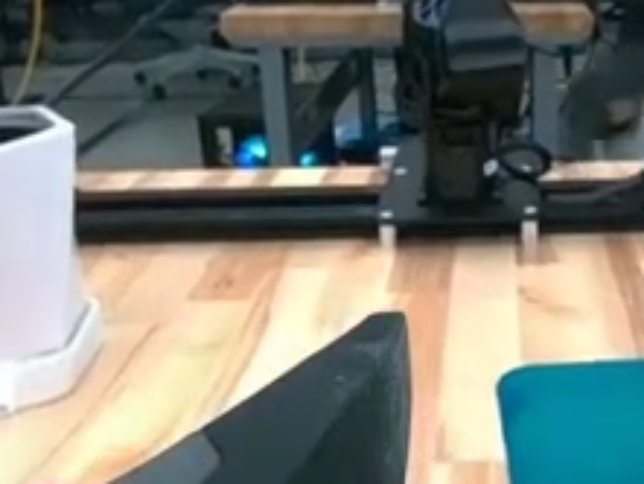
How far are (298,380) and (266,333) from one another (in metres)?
0.522

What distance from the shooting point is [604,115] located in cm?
37.1

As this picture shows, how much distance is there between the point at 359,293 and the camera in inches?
25.68

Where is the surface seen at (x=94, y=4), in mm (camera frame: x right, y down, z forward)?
(-990, -1069, 4437)

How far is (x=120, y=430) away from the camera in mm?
522

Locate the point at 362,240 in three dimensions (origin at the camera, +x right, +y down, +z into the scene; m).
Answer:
(0.034, -0.002, 0.747)

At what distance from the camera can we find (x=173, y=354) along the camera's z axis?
0.594 m

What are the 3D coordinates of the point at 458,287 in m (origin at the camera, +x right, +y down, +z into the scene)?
(0.095, 0.031, 0.648)

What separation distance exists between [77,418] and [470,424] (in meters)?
0.207

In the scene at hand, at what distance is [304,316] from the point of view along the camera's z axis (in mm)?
625

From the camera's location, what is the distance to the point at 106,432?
520 millimetres

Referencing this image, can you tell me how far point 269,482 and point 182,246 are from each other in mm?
704

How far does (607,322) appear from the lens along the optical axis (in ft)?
1.902

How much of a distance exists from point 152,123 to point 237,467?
153.73 inches

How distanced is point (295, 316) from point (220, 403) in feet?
0.346

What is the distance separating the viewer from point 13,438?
0.524m

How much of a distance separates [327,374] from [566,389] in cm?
32.8

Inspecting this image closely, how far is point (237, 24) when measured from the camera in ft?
6.643
